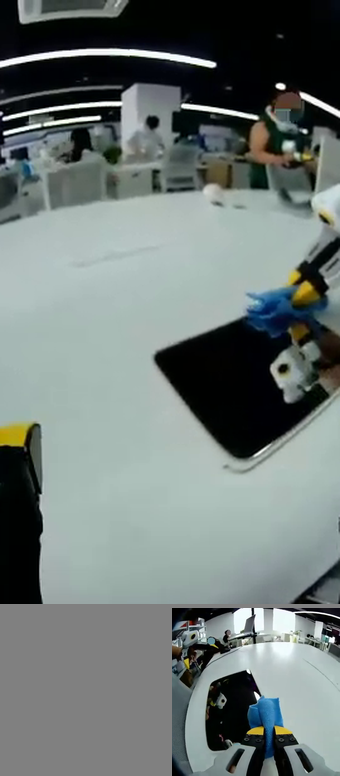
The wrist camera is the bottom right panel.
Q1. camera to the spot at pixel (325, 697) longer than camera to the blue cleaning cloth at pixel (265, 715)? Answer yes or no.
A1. yes

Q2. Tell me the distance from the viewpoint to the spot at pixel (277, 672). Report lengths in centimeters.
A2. around 23.9 cm

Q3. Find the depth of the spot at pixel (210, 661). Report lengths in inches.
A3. around 18.7 in

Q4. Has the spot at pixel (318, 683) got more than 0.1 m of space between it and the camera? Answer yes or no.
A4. yes

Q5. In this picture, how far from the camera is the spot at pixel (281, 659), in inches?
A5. around 12.1 in

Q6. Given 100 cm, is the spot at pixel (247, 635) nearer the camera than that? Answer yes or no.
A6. yes

